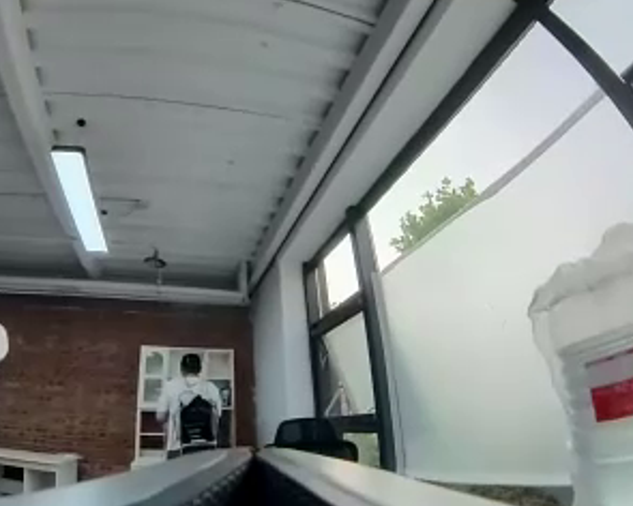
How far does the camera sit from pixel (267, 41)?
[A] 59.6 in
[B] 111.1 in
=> [A] 59.6 in
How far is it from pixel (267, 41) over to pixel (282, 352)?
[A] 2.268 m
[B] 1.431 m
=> [A] 2.268 m
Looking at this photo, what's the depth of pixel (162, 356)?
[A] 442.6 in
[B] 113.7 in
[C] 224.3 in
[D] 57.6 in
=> [B] 113.7 in
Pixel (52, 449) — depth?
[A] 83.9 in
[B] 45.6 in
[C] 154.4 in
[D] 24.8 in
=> [A] 83.9 in
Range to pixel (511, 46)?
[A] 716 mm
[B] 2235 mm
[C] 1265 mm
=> [C] 1265 mm
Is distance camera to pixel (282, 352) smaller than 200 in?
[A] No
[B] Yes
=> [B] Yes
